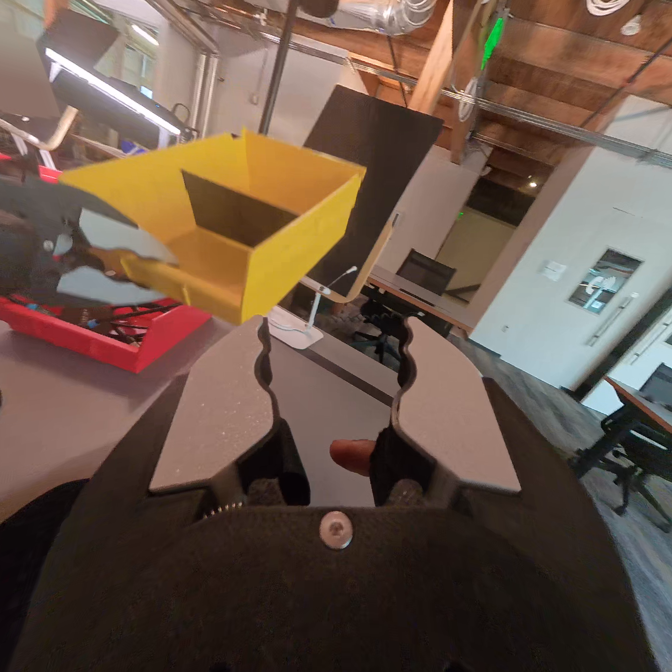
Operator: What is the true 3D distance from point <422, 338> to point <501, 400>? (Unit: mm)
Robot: Estimated: 36 millimeters.
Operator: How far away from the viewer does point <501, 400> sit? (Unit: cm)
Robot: 8.2 centimeters, roughly.
